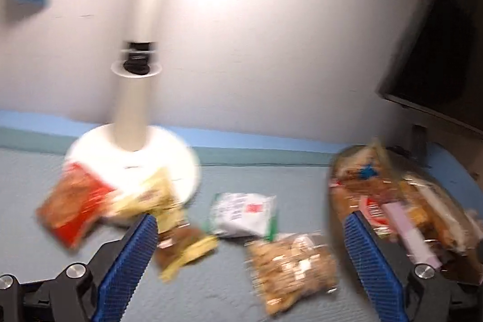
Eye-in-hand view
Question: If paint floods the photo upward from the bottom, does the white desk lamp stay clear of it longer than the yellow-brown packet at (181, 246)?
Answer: Yes.

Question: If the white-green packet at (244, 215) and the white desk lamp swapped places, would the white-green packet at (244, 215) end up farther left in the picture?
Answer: Yes.

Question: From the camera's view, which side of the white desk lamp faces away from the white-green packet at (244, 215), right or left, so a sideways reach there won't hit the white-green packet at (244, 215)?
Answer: Left.

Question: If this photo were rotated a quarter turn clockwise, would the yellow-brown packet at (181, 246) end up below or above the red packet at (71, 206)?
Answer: Below.

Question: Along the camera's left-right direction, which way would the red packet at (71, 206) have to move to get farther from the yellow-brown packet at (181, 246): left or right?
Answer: Left.

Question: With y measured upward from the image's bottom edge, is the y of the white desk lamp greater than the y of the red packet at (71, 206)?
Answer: Yes.

